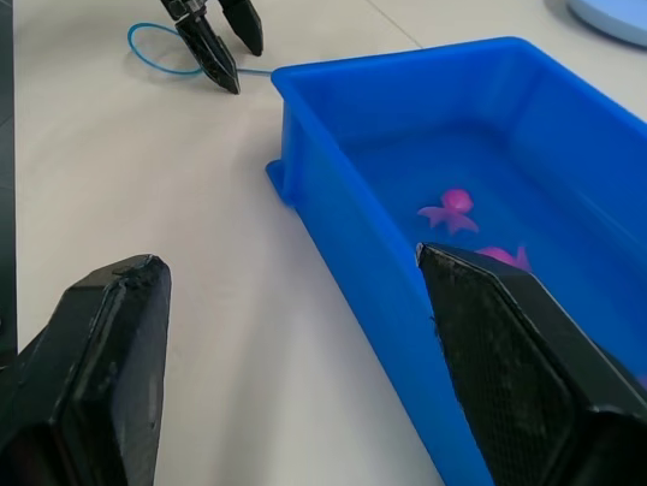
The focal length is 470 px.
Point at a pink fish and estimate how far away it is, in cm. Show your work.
Position in the image: (456, 200)
Edge pixels: (419, 214), (470, 209)
Size in pixels = sqrt((470 - 419)**2 + (214 - 209)**2) = 51 px
Actual size ~ 3.3 cm
Depth = focal length * actual size / size in pixels = 470 * 3.3 / 51 = 30.4 cm
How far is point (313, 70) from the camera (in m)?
0.277
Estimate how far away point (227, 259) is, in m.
0.279
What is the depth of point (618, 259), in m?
0.281
